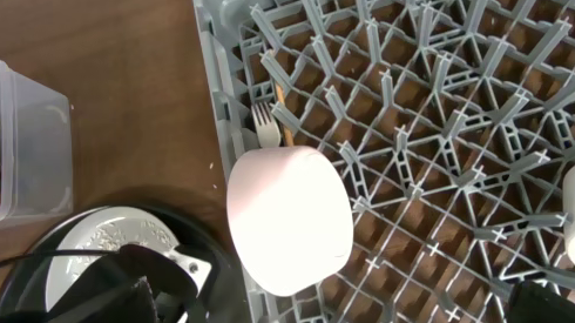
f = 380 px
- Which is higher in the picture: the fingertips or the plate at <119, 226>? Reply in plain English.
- In the picture, the plate at <119, 226> appears higher than the fingertips.
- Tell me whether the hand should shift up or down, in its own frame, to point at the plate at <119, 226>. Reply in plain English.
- In the gripper's own frame, pointing straight at the plate at <119, 226> requires the gripper to move down.
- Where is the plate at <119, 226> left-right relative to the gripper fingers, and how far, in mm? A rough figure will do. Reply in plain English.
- Relative to the jaws, the side-to-side position of the plate at <119, 226> is 256 millimeters to the left.
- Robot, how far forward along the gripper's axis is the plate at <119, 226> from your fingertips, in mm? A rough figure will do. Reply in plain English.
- Projected onto the approach axis, the distance from the fingertips to the plate at <119, 226> comes to 306 millimeters.
